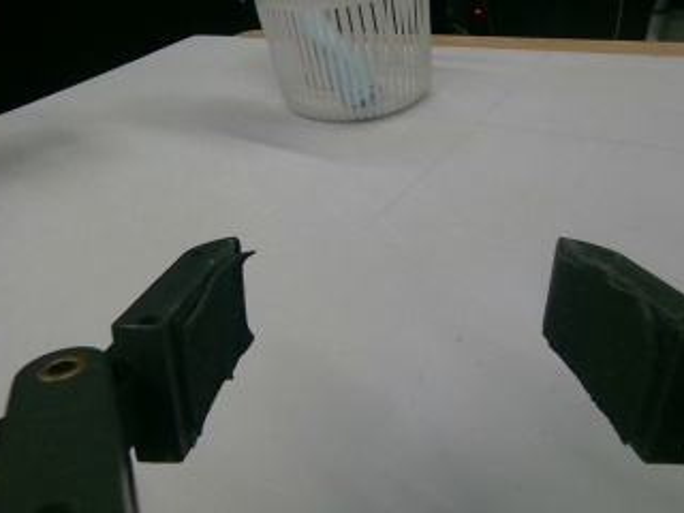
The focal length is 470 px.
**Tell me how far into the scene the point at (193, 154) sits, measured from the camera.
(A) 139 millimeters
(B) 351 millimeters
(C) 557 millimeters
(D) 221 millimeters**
(B)

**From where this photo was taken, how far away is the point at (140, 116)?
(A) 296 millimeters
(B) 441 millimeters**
(B)

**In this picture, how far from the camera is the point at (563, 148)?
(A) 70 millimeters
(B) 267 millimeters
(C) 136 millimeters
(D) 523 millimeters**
(B)

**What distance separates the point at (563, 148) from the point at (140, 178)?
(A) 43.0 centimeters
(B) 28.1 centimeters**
(B)

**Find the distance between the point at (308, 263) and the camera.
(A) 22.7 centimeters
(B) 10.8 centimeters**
(A)

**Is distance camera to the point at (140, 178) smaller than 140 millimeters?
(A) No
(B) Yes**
(A)

